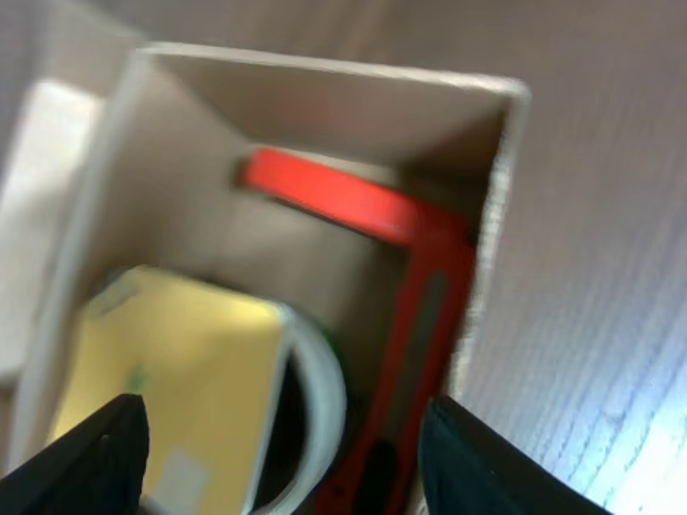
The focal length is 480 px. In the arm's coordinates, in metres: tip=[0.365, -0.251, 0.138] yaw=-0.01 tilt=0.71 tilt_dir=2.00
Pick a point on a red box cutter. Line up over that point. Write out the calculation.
Red box cutter: at (365, 488)
Going straight down, the gripper lands at: (371, 375)
Gap right in the picture ≈ -0.006 m
Gap up in the picture ≈ -0.048 m
Picture right, in the arm's axes = (cos(yaw), sin(yaw)) = (cos(-0.01), sin(-0.01)) = (1.000, -0.010)
Picture up, in the arm's axes = (-sin(yaw), cos(yaw)) = (0.010, 1.000)
Move = gap right × picture right + gap up × picture up = -0.006 × (1.000, -0.010) + (-0.048) × (0.010, 1.000) = (-0.006, -0.048) m
Goal = tip + move = (0.365, -0.251) + (-0.006, -0.048) = (0.359, -0.299) m
Distance to move = √((-0.006)² + (-0.048)²) = 0.048 m
Lined up before the move (within 0.02 m)? 0.048 ≥ 0.02, so no
